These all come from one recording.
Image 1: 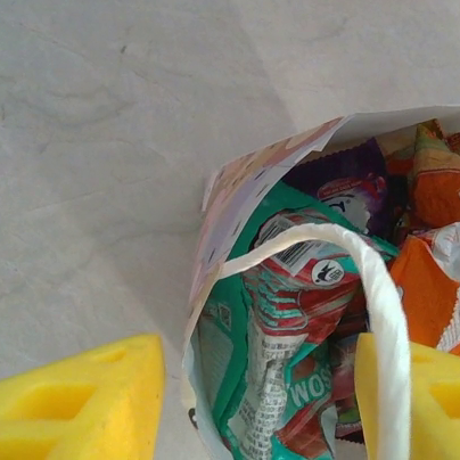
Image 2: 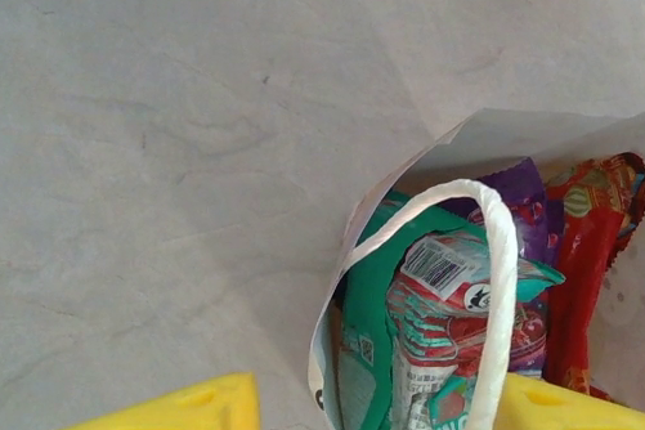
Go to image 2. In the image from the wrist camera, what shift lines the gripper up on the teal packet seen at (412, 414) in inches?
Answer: Right by 0.6in and down by 2.8in
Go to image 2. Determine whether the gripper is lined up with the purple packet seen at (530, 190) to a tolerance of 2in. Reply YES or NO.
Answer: NO
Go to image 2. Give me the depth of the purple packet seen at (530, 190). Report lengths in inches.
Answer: 9.3in
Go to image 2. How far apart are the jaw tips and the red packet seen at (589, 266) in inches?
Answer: 7.4in
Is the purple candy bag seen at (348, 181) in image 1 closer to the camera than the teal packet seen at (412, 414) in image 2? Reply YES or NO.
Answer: NO
